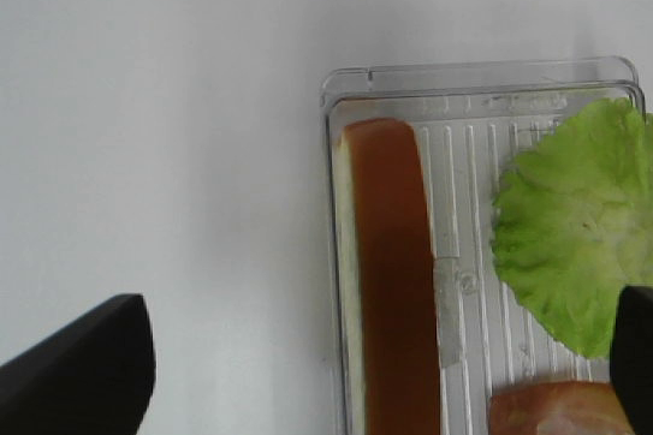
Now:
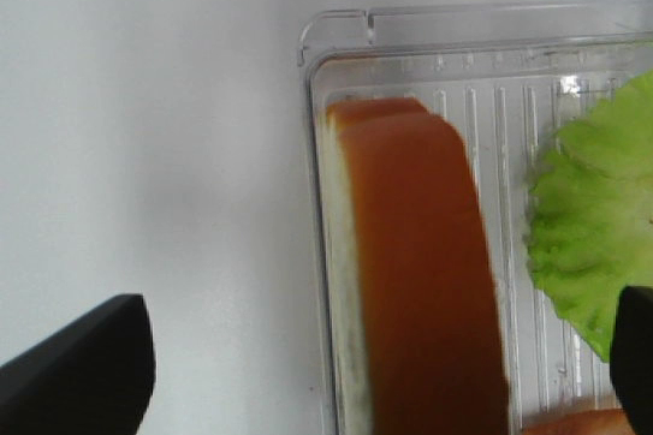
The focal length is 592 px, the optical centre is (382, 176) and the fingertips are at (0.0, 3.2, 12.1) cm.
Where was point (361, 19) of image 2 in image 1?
[364, 74]
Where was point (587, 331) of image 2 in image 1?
[541, 315]
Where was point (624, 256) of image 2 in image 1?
[566, 253]
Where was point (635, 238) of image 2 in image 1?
[573, 238]
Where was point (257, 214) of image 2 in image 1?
[287, 221]
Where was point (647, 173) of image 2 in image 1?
[579, 188]
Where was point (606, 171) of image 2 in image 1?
[550, 187]
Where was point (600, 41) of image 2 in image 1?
[538, 88]
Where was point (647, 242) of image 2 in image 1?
[582, 241]
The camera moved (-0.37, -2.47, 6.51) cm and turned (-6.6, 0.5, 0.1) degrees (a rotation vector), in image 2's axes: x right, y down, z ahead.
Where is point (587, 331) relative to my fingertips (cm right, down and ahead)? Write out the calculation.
In image 1: (541, 315)
Lens distortion: small
Without the rotation = (541, 315) rotated by (6.6, -0.5, -0.1) degrees = (533, 244)
Shift in y = 244 - 331 = -87 px
Pixels from centre = 244 - 176 = 68 px
Depth = (focal length · move down - pixels from centre · move ahead) / shift = (592 · (-2.47) - 68 · 6.51) / (-87) = (-1462.24 - 442.68) / (-87) = -1904.92 / (-87) = 21.9 cm
Right of the camera = (x - centre x) · depth / focal length = (587 - 382) · 21.9 / 592 = 7.6 cm
Down from the camera = (y - centre y) · depth / focal length = (331 - 176) · 21.9 / 592 = 5.7 cm
From the fingertips = (right, down, depth) - fingertips = (7.6, 5.7, 21.9) - (0.0, 3.2, 12.1) = (7.6, 2.5, 9.8) cm
Between the fingers? no
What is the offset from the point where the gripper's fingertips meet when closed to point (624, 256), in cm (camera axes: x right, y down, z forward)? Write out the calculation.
In image 1: (566, 253)
Lens distortion: small
Without the rotation = (566, 253) rotated by (6.6, -0.5, -0.1) degrees = (559, 184)
Shift in y = 184 - 256 = -72 px
Pixels from centre = 184 - 176 = 8 px
Depth = (focal length · move down - pixels from centre · move ahead) / shift = (592 · (-2.47) - 8 · 6.51) / (-72) = (-1462.24 - 52.08) / (-72) = -1514.32 / (-72) = 21.0 cm
Right of the camera = (x - centre x) · depth / focal length = (624 - 382) · 21.0 / 592 = 8.6 cm
Down from the camera = (y - centre y) · depth / focal length = (256 - 176) · 21.0 / 592 = 2.8 cm
From the fingertips = (right, down, depth) - fingertips = (8.6, 2.8, 21.0) - (0.0, 3.2, 12.1) = (8.6, -0.4, 8.9) cm
Between the fingers? no
